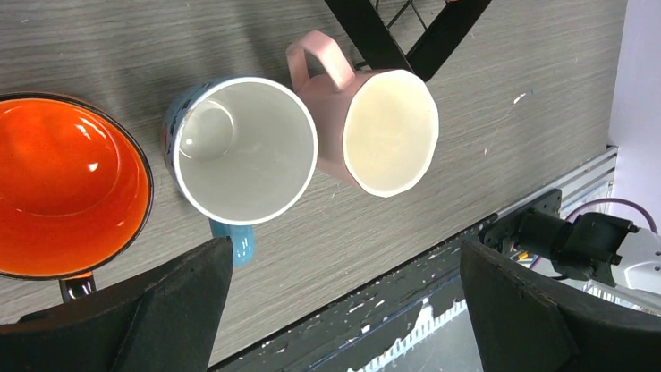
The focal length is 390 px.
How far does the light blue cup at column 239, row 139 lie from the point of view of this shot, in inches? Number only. 11.6
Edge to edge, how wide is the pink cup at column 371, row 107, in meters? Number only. 0.072
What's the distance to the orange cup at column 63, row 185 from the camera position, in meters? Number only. 0.244
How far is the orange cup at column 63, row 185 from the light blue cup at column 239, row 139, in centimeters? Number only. 11.7
